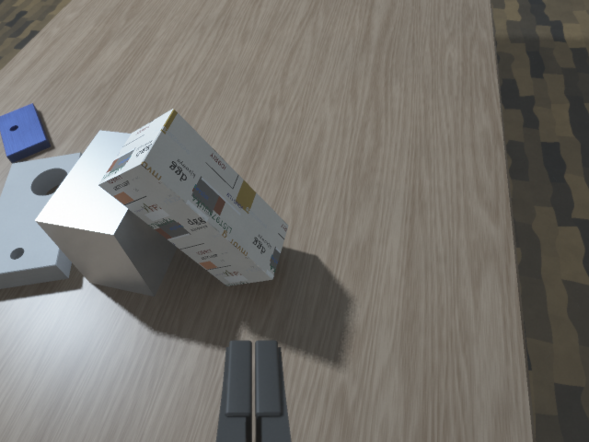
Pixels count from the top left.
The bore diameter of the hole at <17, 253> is 1.0 cm.
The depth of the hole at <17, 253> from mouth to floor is 0.5 cm.
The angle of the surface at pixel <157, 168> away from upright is 32 deg.
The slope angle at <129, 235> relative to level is 90 deg.
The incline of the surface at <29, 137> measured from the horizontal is 0 deg.
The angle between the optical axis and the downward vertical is 37 deg.
